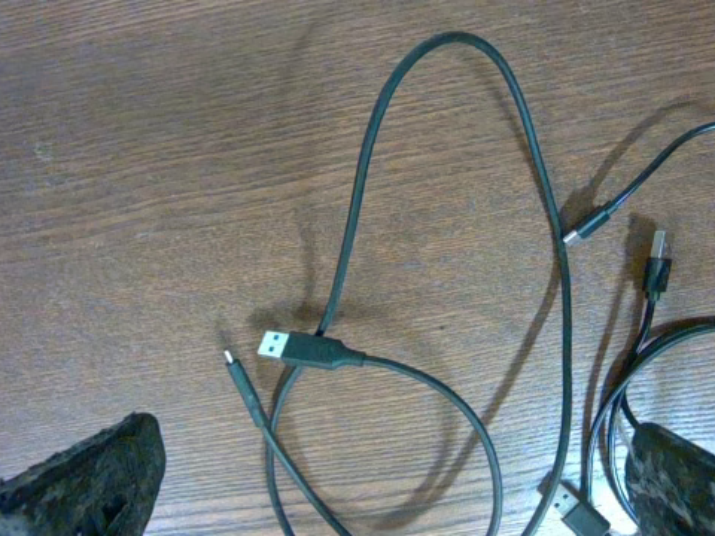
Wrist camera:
<question>How far back from the lens is pixel column 256, row 276?
(1) 9.7 inches
(2) 2.6 inches
(3) 5.0 inches
(4) 18.8 inches</question>
<answer>(1)</answer>
<question>How far does pixel column 169, row 386 lie from the point of view of this shot?
(1) 9.9 inches
(2) 4.6 inches</question>
<answer>(1)</answer>
<question>Between pixel column 703, row 456 and pixel column 225, row 378, which is further from where the shot was taken?
(1) pixel column 703, row 456
(2) pixel column 225, row 378</question>
<answer>(2)</answer>
<question>Compute the depth of pixel column 572, row 206 in camera coordinates.
(1) 4.6 inches
(2) 17.6 inches
(3) 2.4 inches
(4) 9.0 inches</question>
<answer>(4)</answer>
